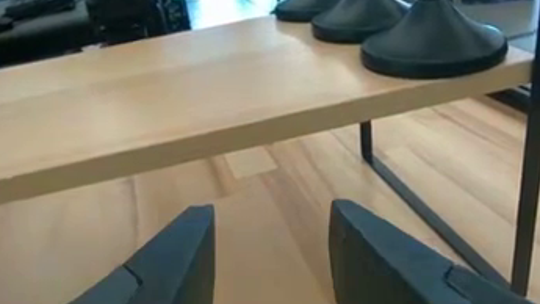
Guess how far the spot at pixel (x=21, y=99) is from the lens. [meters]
approx. 0.290 meters
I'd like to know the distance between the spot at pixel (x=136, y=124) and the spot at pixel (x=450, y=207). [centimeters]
approx. 26.9 centimeters
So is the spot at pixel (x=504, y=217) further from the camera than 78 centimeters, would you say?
no
